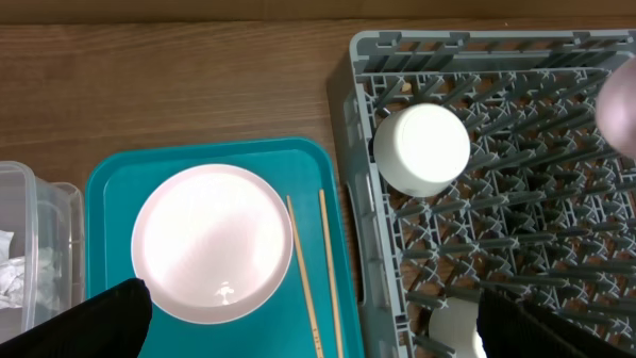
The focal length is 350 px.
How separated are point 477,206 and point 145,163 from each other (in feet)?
1.455

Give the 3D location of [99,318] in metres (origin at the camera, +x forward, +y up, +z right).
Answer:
(0.074, -0.030, -0.047)

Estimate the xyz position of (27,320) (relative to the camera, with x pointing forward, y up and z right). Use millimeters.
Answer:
(293, -121, -249)

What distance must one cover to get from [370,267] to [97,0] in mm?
475

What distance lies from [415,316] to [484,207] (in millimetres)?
176

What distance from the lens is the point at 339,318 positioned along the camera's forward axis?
1.419 feet

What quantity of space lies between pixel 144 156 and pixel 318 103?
24.1 cm

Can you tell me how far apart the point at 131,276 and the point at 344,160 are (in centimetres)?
29.5

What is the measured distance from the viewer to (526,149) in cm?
51.5

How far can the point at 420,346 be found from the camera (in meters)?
0.421

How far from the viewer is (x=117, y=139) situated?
439mm

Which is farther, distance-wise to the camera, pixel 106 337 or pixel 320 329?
pixel 320 329

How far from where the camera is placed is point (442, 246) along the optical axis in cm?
46.2

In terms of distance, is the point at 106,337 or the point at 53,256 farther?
the point at 53,256

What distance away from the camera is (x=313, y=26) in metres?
0.524

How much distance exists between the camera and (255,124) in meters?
0.474

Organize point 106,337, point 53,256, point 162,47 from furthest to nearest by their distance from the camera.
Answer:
1. point 162,47
2. point 53,256
3. point 106,337

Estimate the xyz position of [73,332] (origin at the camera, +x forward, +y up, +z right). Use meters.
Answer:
(0.066, -0.030, -0.047)

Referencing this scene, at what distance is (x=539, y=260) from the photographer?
0.480m

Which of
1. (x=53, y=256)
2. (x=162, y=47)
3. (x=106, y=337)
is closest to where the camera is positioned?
(x=106, y=337)

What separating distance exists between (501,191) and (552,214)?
3.10 inches

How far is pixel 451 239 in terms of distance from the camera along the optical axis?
47.4 cm
